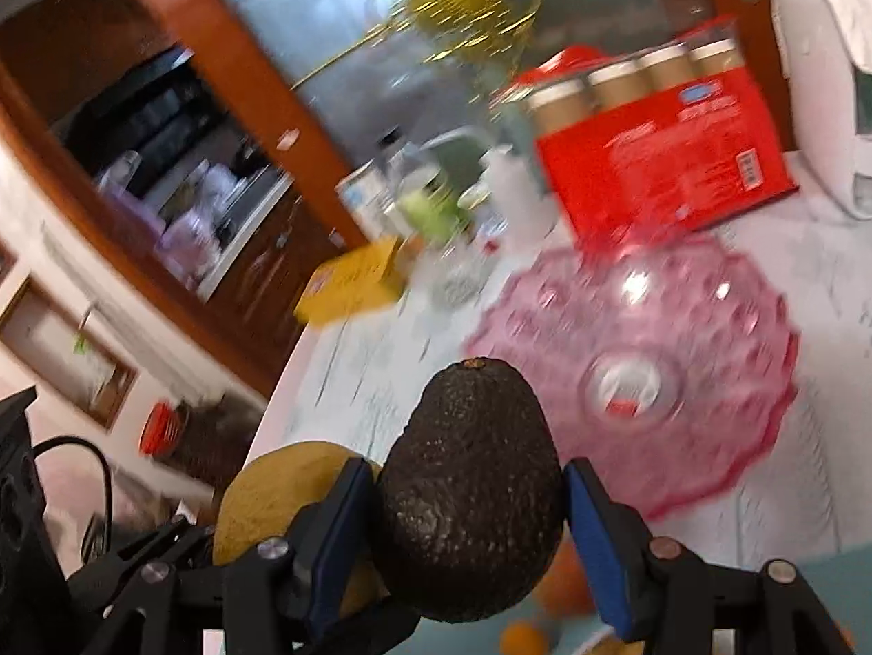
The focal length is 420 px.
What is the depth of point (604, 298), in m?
0.394
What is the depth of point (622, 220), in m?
0.392
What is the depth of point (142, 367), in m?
1.194
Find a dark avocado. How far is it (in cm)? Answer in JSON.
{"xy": [471, 498], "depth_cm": 9.8}
